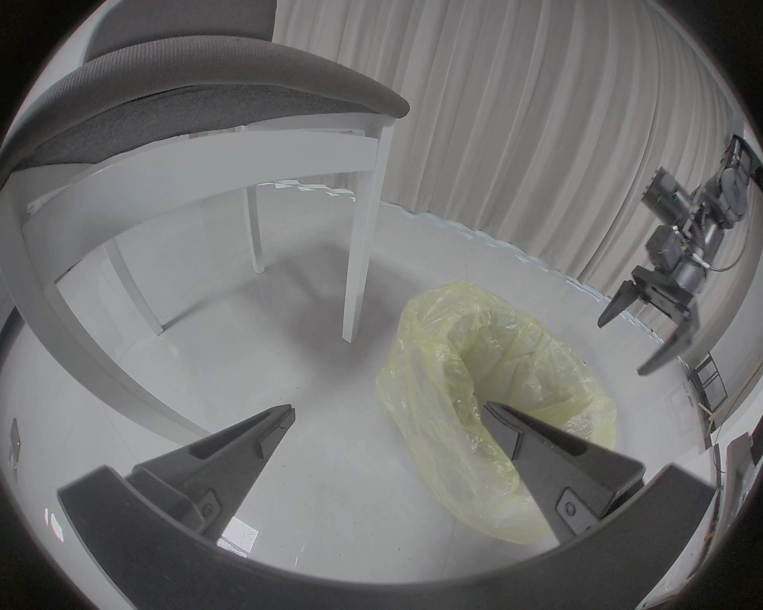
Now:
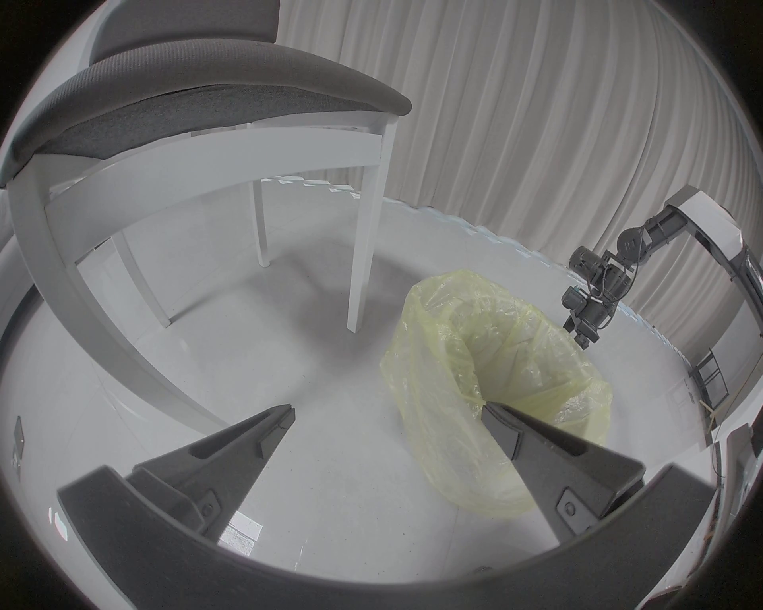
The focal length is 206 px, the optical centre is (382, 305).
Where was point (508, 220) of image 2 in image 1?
[506, 224]
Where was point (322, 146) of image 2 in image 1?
[312, 150]
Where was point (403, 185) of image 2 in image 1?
[401, 190]
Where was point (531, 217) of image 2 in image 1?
[530, 222]
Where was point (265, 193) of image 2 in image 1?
[260, 197]
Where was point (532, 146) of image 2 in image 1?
[531, 151]
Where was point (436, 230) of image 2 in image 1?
[434, 235]
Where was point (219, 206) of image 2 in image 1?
[216, 209]
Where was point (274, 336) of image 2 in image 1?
[267, 346]
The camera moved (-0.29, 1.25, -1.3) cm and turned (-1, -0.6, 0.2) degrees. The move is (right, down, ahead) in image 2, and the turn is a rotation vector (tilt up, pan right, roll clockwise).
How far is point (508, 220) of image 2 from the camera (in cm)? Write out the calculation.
Same point in image 1: (506, 224)
Lens distortion: too large to triangulate
Depth by eye ~ 107.0 cm
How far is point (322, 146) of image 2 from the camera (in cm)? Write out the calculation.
Same point in image 1: (312, 150)
Lens distortion: too large to triangulate
Depth by eye ~ 14.7 cm
